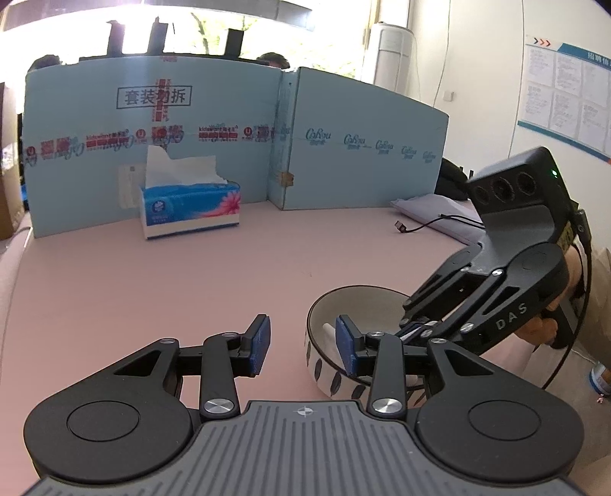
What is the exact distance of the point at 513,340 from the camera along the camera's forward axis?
280 mm

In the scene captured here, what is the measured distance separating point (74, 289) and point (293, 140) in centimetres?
43.4

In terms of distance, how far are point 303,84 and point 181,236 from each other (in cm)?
34.1

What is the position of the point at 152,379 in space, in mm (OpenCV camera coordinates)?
(-43, 35, 66)

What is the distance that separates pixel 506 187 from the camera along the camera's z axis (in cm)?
17.0

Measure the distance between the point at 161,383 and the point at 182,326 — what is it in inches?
7.85

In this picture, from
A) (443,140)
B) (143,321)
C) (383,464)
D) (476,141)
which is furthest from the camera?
(476,141)

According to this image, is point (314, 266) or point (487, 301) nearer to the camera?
point (487, 301)

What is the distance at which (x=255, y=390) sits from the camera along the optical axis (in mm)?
200

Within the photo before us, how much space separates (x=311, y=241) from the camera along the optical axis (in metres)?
0.455

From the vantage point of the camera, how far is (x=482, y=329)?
5.10 inches

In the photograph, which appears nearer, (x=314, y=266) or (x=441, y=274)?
(x=441, y=274)

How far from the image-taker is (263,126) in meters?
0.521

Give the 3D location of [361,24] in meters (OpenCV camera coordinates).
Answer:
(0.657, -2.716, 2.472)

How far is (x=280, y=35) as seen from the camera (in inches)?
116.38

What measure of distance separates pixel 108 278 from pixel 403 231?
51.5cm

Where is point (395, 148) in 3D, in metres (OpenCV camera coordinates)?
(0.215, -0.258, 0.625)

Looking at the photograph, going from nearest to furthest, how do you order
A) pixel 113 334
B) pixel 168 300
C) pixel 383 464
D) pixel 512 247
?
1. pixel 383 464
2. pixel 512 247
3. pixel 113 334
4. pixel 168 300

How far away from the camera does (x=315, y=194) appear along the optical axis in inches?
22.92

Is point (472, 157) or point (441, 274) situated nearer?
point (441, 274)

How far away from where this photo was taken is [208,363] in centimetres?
8.3

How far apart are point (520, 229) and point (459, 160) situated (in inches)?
85.71

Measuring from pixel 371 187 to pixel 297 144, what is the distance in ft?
0.733
